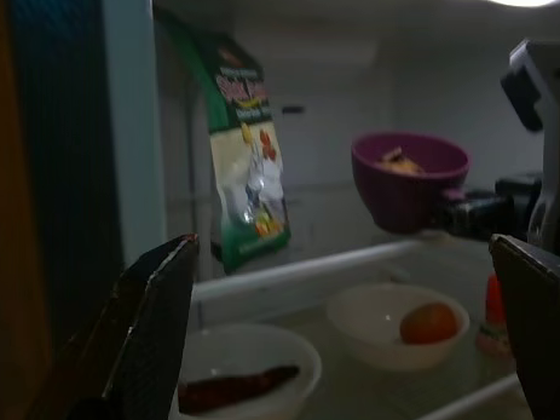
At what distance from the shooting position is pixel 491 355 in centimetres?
48.9

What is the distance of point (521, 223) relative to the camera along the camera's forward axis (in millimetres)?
261

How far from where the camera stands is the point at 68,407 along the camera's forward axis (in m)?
0.066

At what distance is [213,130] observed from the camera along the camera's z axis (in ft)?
1.051

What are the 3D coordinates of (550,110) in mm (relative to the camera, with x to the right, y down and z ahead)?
(129, -47, 222)

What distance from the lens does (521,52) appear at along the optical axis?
9.25 inches

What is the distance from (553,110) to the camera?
22.1 centimetres

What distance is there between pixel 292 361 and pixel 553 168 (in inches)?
10.91

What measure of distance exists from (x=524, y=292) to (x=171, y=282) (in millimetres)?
65

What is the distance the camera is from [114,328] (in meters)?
0.074

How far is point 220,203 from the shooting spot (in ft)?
1.012

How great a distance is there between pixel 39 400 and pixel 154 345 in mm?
18

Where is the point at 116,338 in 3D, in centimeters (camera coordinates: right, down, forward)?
(-2.3, 1.9, 7.2)

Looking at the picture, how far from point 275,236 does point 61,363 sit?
0.278m

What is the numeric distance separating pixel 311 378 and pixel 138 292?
1.119 feet

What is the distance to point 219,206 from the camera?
1.014ft

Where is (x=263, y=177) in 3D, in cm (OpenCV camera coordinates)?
(-1.1, -2.3, 35.2)

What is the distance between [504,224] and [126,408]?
25.8cm
